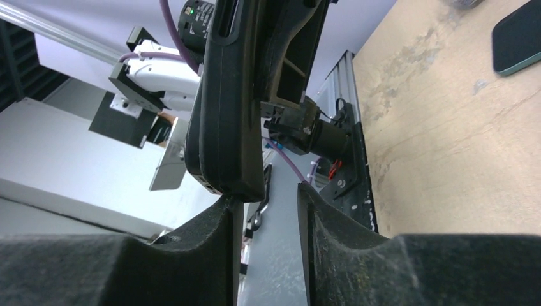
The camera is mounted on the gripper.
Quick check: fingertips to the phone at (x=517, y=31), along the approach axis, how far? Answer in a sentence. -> The fingertips would come level with the phone at (x=517, y=31) after a forward move of 17.7 cm.
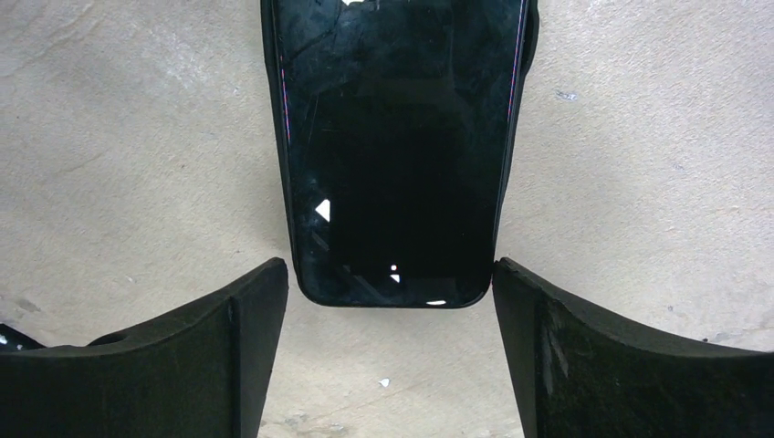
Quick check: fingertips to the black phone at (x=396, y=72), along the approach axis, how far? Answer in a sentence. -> The fingertips would come level with the black phone at (x=396, y=72) after a forward move of 2.2 cm.
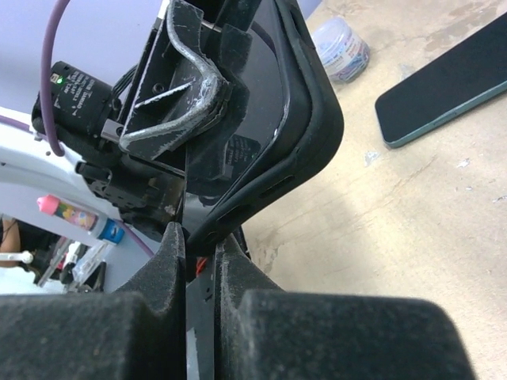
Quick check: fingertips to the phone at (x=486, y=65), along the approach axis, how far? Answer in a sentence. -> The fingertips would come level with the phone at (x=486, y=65) after a forward move of 17.0 cm.
